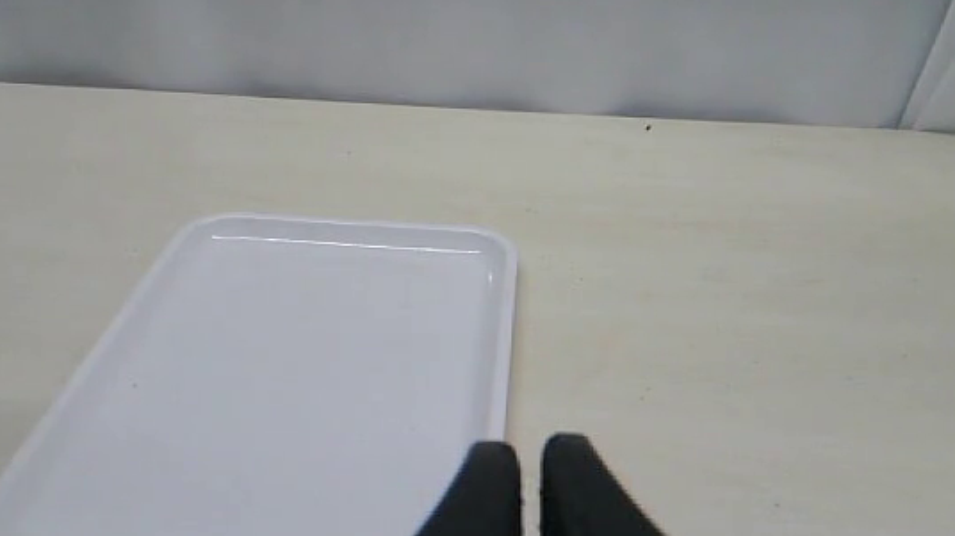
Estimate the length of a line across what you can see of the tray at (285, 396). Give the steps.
Real size ≈ 19.2 cm
Opposite edges: (62, 393), (503, 419)
Apparent size = sqrt((503 - 62)^2 + (419 - 393)^2) = 442 px
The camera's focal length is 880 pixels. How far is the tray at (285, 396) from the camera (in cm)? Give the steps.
Depth = focal length * real size / apparent size = 880 * 19.2 / 442 = 38.2 cm
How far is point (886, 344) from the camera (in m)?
0.45
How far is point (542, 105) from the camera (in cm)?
67.8
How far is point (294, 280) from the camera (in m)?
0.47
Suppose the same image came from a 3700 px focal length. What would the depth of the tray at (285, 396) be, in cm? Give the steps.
Depth = focal length * real size / apparent size = 3700 * 19.2 / 442 = 160.7 cm
